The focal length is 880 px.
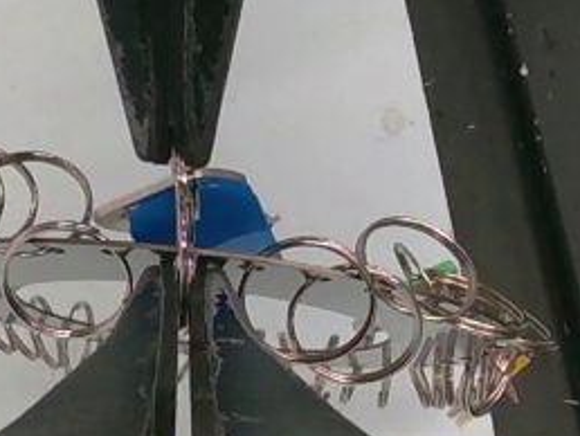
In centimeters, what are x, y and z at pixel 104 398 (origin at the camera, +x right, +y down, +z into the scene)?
(-1.9, 1.9, 9.1)

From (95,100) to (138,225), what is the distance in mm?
265

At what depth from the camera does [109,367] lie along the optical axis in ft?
0.33

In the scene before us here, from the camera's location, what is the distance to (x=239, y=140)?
39.3 centimetres

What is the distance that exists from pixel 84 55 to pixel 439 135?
170 mm

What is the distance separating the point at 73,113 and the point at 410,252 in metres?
0.17

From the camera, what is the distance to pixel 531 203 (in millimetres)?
383

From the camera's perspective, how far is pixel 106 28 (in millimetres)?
116

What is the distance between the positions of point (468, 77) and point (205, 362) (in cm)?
32.6

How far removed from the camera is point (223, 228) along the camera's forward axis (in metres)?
0.15

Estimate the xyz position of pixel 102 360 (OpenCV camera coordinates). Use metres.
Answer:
(-0.022, 0.017, 0.102)

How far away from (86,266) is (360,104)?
0.25 metres

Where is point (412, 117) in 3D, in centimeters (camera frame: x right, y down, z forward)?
(5.3, -4.4, 39.1)

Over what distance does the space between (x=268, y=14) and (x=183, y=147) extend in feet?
0.95

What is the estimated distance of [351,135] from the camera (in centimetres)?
39.1

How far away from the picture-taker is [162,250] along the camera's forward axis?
14.9 cm

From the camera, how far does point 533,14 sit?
0.40 metres

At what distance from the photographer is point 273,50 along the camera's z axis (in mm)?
405
